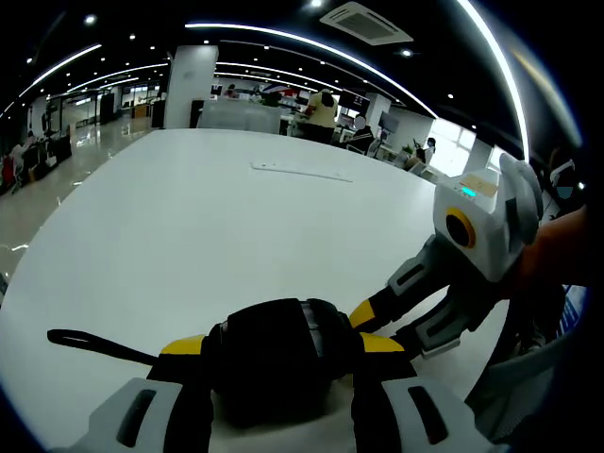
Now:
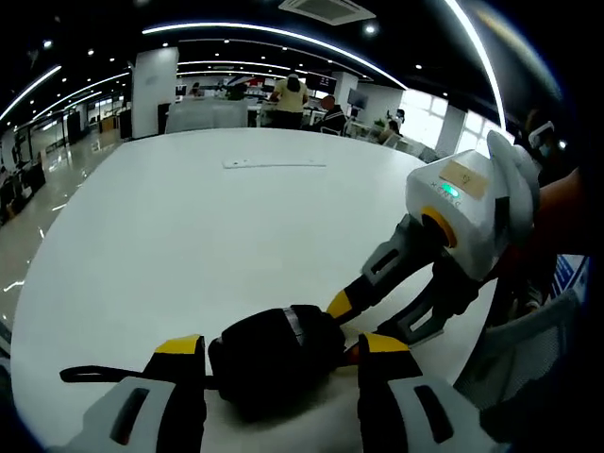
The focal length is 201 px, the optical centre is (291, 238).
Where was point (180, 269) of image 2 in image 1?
[193, 256]
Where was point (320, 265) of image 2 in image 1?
[336, 276]
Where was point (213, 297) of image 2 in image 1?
[222, 290]
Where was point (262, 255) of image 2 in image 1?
[279, 257]
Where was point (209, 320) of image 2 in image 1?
[214, 312]
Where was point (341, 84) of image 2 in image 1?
[373, 105]
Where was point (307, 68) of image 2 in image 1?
[342, 85]
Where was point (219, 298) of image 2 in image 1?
[228, 292]
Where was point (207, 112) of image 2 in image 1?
[240, 115]
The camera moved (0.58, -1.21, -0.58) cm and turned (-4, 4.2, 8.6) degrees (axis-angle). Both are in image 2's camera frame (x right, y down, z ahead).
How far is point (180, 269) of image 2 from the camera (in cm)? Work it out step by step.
In image 1: (193, 256)
Lens distortion: too large to triangulate
Depth ≈ 20.5 cm
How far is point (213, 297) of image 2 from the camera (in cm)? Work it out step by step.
In image 1: (222, 290)
Lens distortion: too large to triangulate
Depth ≈ 18.8 cm
